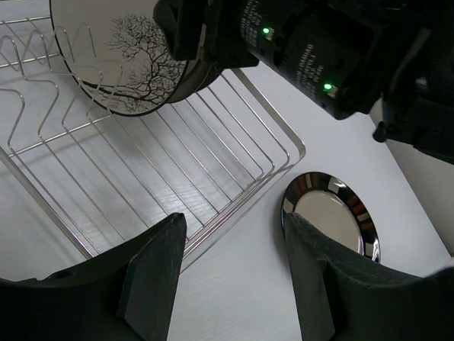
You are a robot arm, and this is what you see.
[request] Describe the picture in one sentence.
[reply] A black robot arm is at a plate with a tree design in a wire dish rack, while another plate with a dark patterned rim lies on the white surface beside it.
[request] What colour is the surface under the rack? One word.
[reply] White
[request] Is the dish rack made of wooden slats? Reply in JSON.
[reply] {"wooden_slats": false, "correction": "The dish rack is made of metal wire."}
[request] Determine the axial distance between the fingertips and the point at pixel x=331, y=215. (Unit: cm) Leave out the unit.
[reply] 21.7
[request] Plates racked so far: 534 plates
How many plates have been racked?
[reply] 534 plates
